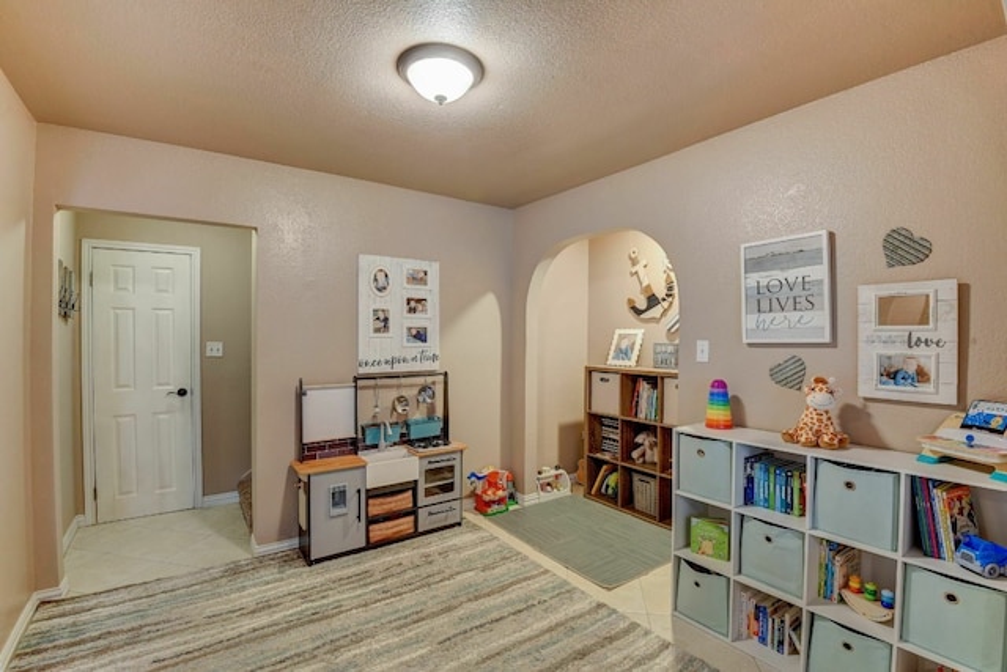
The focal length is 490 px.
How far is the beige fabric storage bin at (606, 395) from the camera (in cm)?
398.6
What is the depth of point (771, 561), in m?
1.98
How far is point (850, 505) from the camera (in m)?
1.73
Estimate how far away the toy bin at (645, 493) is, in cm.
368.6
